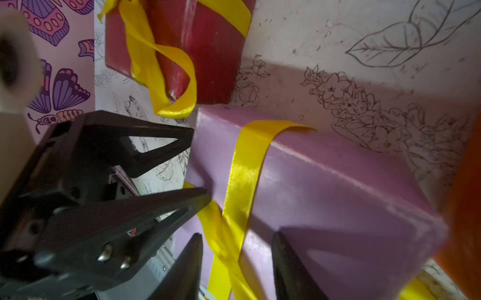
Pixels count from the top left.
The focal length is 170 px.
To tow the yellow ribbon at (142, 47) toward the nearer side edge of the picture, do you pull it right? No.
If the lilac paper-wrapped box at (339, 196) were slid straight up to the top edge of the photo, would it still be in the right half? Yes.
If the gripper pulled the yellow ribbon at (142, 47) sideways toward itself, which way would the yellow ribbon at (142, 47) slide, left or right, from the camera's view? Right.
If I poke the lilac paper-wrapped box at (339, 196) on its left side, will it slide toward the centre of the photo? No.
